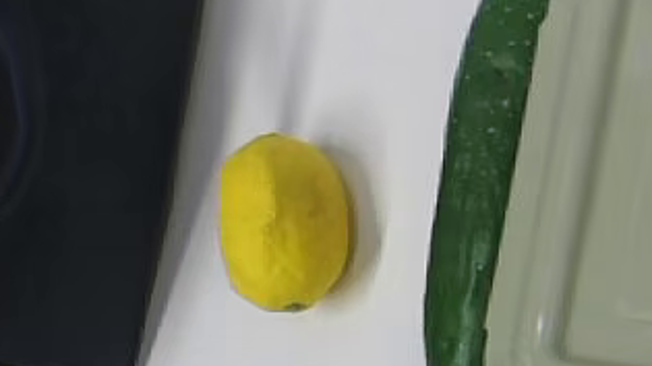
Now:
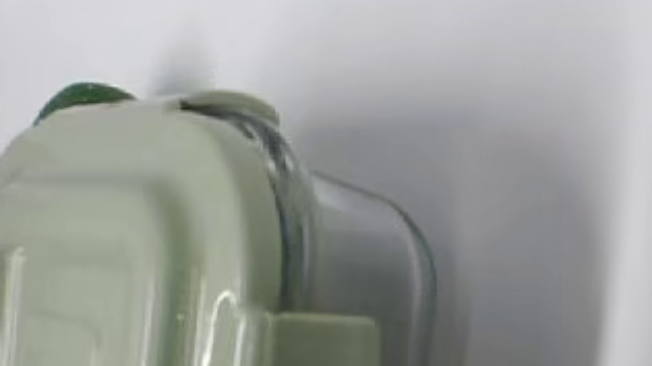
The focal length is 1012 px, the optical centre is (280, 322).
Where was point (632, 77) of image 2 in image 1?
out of view
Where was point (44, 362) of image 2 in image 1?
out of view
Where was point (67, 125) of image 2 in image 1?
out of view
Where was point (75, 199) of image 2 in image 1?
out of view
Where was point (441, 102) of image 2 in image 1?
out of view
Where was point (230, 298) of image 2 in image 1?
out of view
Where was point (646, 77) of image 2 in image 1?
out of view
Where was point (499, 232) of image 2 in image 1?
out of view
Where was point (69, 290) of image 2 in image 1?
out of view
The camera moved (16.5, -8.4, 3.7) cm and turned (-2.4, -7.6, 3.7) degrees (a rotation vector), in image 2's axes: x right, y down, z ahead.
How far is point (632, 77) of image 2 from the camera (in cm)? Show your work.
Match in image 1: out of view, so can't triangulate
Estimated depth: about 15.0 cm
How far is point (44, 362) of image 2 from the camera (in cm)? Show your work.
Match in image 1: out of view, so can't triangulate
Estimated depth: about 18.0 cm
